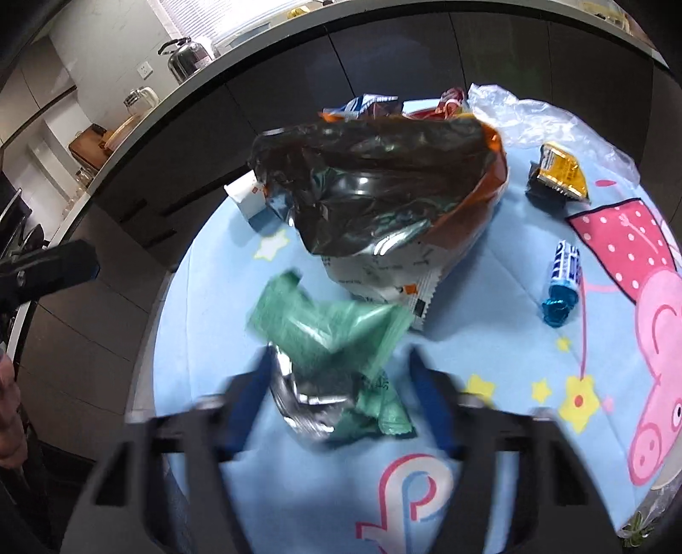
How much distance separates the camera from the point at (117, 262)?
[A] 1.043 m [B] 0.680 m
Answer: [A] 1.043 m
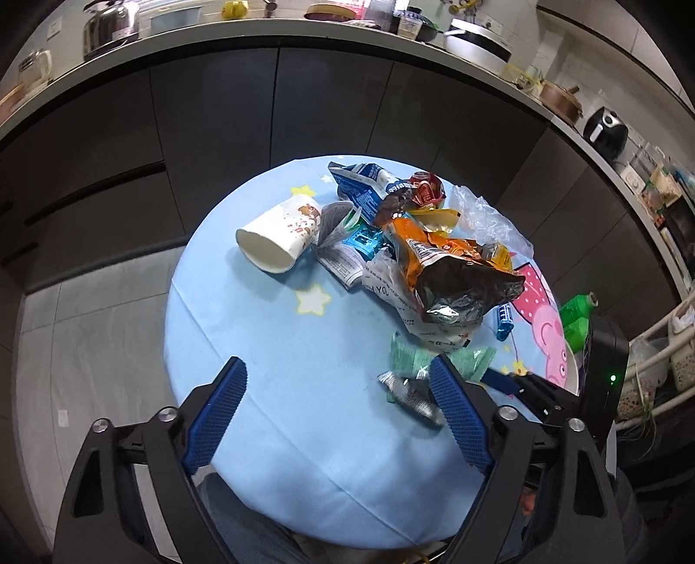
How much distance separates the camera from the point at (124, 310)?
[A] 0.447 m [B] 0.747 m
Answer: [B] 0.747 m
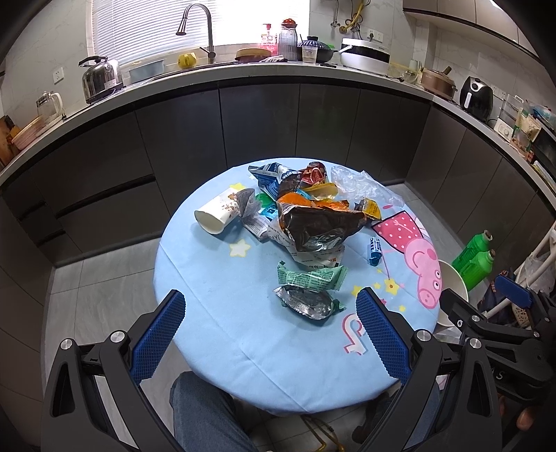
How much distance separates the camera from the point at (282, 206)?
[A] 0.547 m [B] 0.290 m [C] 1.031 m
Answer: [B] 0.290 m
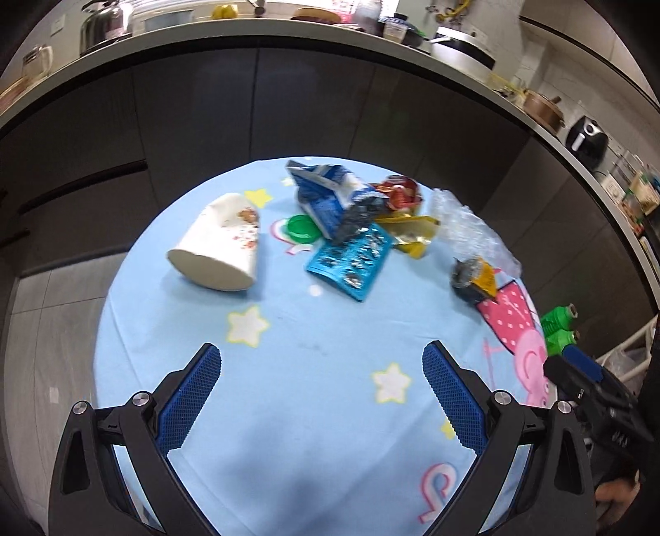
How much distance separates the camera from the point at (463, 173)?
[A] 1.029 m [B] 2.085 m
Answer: [A] 1.029 m
